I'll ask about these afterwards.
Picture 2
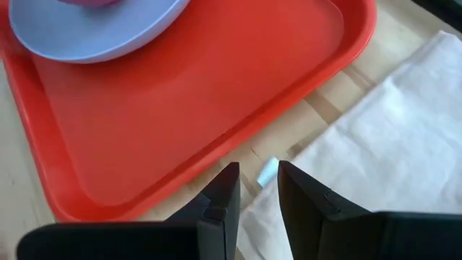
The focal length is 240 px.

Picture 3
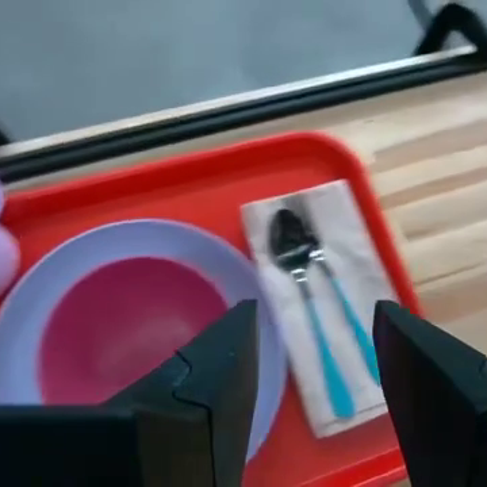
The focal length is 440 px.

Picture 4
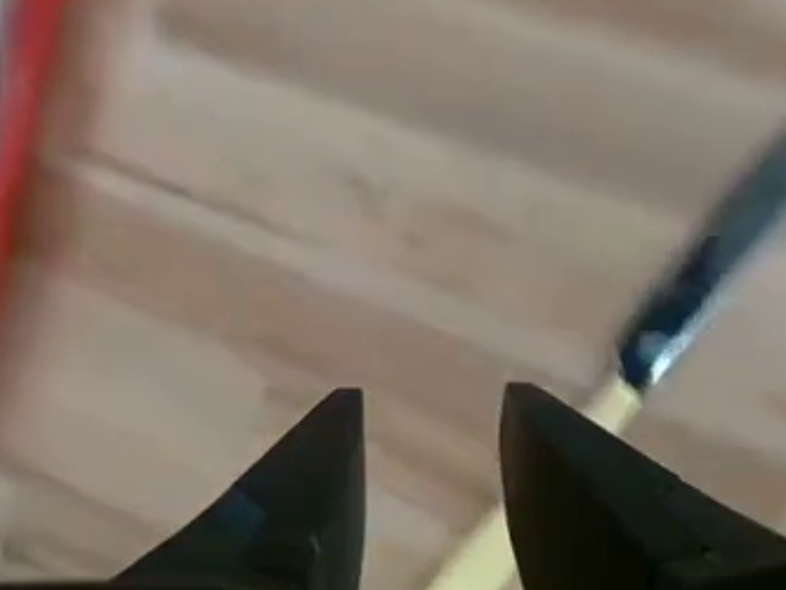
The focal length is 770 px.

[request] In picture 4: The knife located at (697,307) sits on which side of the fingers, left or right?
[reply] For the knife located at (697,307), it's right.
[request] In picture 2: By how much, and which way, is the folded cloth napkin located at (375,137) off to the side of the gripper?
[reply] Around 10.3 centimetres to the right.
